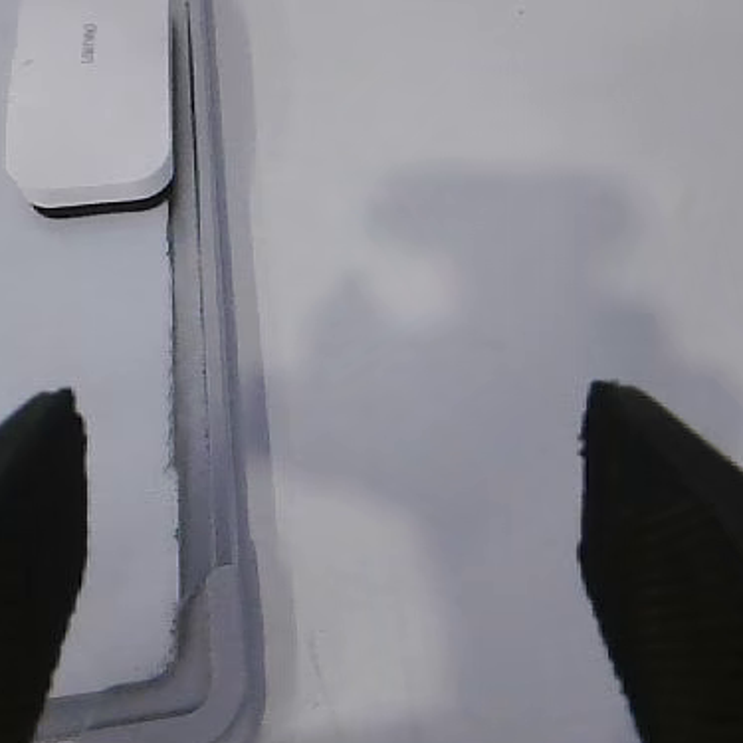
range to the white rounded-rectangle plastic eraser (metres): 0.38
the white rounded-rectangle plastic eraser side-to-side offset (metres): left 0.09
